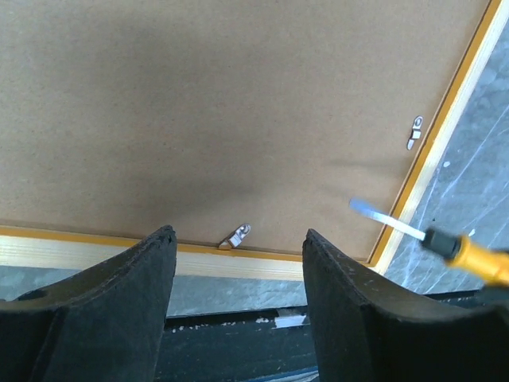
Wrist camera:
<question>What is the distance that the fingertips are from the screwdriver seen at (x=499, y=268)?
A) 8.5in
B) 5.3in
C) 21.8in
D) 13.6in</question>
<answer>B)</answer>
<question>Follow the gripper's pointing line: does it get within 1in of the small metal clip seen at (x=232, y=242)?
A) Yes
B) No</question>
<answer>B)</answer>
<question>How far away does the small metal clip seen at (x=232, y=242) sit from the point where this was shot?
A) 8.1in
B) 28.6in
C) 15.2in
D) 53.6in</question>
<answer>A)</answer>
